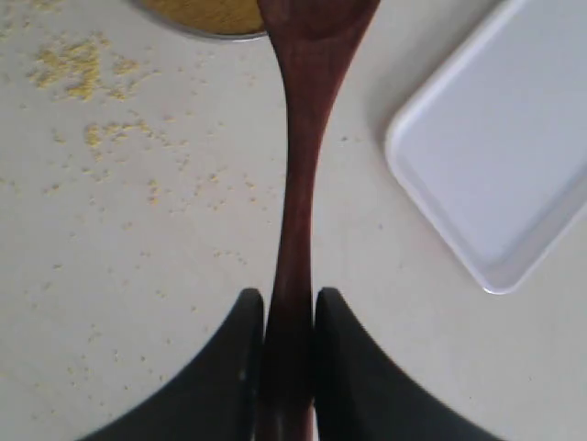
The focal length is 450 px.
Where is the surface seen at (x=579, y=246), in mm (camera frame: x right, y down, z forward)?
(275, 43, 436)

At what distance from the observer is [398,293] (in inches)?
14.65

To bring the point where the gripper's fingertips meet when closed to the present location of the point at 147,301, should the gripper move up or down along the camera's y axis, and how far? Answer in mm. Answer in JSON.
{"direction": "down", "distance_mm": 35}

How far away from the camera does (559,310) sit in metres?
0.443

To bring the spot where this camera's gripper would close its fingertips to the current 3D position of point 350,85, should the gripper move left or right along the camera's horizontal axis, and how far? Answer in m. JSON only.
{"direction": "right", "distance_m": 0.043}

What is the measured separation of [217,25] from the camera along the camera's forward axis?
0.243m

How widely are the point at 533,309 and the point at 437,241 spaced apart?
0.448 ft

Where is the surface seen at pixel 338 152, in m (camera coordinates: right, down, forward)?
(0.035, -0.036, 0.330)

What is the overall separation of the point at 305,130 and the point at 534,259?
37.0cm

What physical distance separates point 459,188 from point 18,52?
1.053 feet

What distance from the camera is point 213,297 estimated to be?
31.7 cm

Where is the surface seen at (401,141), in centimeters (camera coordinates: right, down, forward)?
(8.3, -4.5, 34.4)

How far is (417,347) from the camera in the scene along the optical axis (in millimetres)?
390

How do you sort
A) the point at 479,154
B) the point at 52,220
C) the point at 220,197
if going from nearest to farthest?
the point at 52,220
the point at 220,197
the point at 479,154

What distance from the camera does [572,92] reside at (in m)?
0.398

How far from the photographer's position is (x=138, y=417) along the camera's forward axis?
0.064 meters

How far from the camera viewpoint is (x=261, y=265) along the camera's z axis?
32.5 centimetres

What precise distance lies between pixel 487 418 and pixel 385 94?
325 mm

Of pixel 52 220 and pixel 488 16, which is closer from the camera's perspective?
pixel 52 220

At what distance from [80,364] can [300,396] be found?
247mm

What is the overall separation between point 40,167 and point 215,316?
14.8 centimetres

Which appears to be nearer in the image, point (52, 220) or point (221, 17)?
point (221, 17)

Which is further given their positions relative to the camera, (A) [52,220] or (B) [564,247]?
(B) [564,247]

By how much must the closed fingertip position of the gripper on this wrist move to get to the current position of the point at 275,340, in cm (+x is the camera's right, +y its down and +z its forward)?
(-0.3, -0.1, -1.9)

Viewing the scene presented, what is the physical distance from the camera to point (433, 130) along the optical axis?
0.353 m

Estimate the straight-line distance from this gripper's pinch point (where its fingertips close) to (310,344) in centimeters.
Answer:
1.7

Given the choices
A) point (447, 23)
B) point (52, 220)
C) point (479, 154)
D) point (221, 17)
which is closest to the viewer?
point (221, 17)
